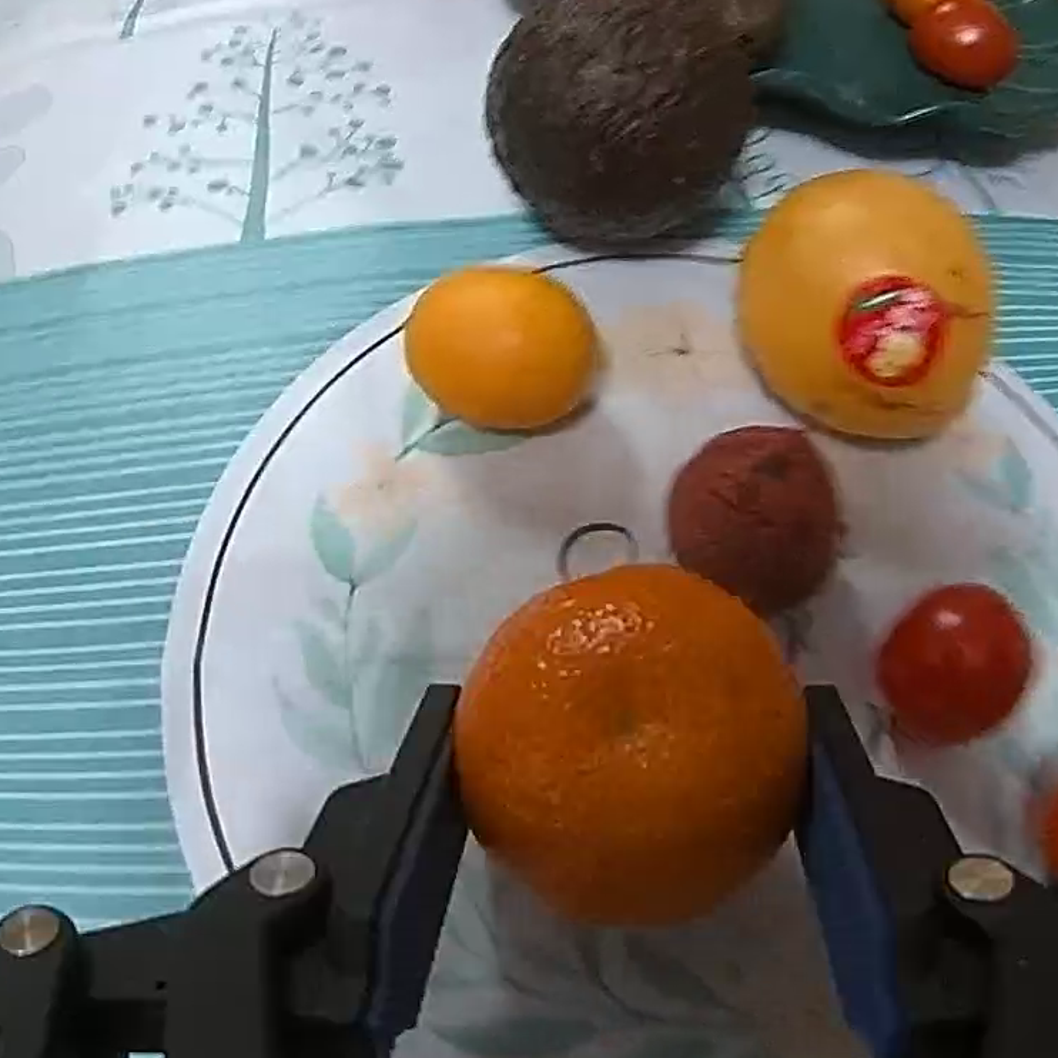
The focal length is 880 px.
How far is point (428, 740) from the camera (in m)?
0.10
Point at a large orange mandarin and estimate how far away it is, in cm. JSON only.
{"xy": [632, 745], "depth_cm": 9.4}
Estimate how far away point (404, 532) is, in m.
0.16
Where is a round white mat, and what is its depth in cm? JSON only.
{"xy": [283, 609], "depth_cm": 14.9}
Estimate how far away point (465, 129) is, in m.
0.23
